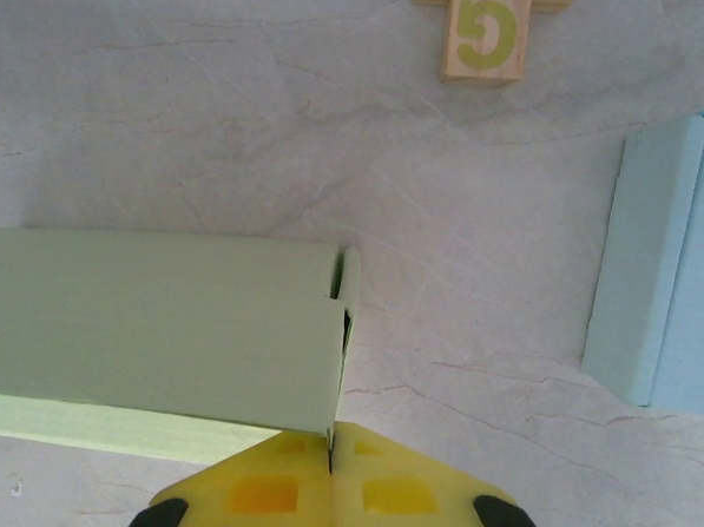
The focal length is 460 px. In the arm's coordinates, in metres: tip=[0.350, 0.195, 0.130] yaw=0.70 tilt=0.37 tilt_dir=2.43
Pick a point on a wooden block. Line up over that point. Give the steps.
Wooden block: at (487, 35)
Spot straight below the gripper: (343, 327)
Gap right in the image: about 0.057 m
Gap up in the image: about 0.117 m
Image right, in the arm's axes = (cos(yaw), sin(yaw)) = (cos(0.70), sin(0.70)) = (0.765, 0.644)
Image up, in the arm's axes = (-sin(yaw), cos(yaw)) = (-0.644, 0.765)
Move = gap right * image right + gap up * image up = 0.057 * (0.765, 0.644) + 0.117 * (-0.644, 0.765) = (-0.032, 0.126) m
New position = tip + move = (0.350, 0.195) + (-0.032, 0.126) = (0.318, 0.321) m
Length of the move = sqrt((-0.032)^2 + 0.126^2) = 0.130 m
Already lined up (within 0.02 m)? 0.130 >= 0.02, so no
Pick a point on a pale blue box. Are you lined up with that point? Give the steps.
Pale blue box: at (645, 342)
Spot straight below the gripper: (343, 327)
Gap right in the image: about 0.105 m
Gap up in the image: about 0.004 m
Image right, in the arm's axes = (cos(yaw), sin(yaw)) = (cos(0.70), sin(0.70)) = (0.765, 0.644)
Image up, in the arm's axes = (-sin(yaw), cos(yaw)) = (-0.644, 0.765)
Move = gap right * image right + gap up * image up = 0.105 * (0.765, 0.644) + 0.004 * (-0.644, 0.765) = (0.078, 0.071) m
New position = tip + move = (0.350, 0.195) + (0.078, 0.071) = (0.428, 0.266) m
Length of the move = sqrt(0.078^2 + 0.071^2) = 0.105 m
Lined up (within 0.02 m)? 0.105 >= 0.02, so no
